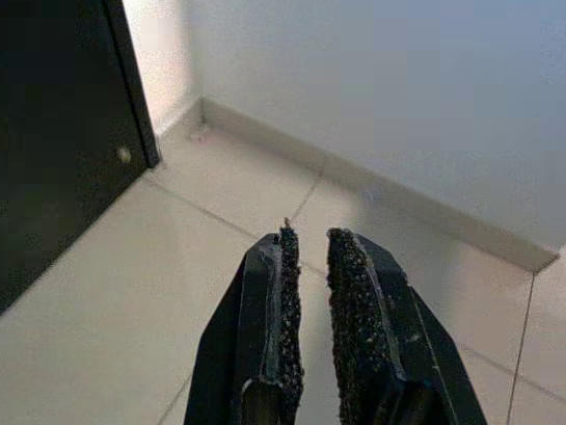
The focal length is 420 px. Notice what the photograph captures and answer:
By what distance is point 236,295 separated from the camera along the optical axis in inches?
3.32

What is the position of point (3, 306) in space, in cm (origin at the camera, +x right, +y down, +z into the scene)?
(-55.6, 18.6, 82.9)

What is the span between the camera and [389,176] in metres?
0.948

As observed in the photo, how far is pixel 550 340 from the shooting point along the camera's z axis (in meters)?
0.870

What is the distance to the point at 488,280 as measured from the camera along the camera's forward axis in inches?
36.63

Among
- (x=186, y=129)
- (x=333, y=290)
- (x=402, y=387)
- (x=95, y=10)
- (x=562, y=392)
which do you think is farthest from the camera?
(x=186, y=129)

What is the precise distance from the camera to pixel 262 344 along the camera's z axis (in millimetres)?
71

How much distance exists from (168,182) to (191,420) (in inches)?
38.70

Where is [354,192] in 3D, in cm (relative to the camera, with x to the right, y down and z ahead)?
(17.4, -4.9, 103.1)

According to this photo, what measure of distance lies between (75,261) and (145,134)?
31.4 cm

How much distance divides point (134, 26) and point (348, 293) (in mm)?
840

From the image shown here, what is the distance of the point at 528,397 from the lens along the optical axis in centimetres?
81.5

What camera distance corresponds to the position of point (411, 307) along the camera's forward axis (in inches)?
3.15

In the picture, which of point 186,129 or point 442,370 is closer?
point 442,370

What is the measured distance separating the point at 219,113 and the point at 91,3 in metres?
0.436

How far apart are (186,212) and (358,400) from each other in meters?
0.923

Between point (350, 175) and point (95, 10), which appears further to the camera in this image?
point (350, 175)

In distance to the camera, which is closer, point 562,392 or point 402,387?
point 402,387

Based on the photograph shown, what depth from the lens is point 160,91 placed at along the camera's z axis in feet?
3.046

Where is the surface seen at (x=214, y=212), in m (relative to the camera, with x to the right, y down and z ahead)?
(-0.159, -0.001, 0.971)

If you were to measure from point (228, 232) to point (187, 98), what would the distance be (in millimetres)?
353

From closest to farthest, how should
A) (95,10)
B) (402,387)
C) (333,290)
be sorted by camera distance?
(402,387) → (333,290) → (95,10)

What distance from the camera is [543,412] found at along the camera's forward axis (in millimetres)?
804
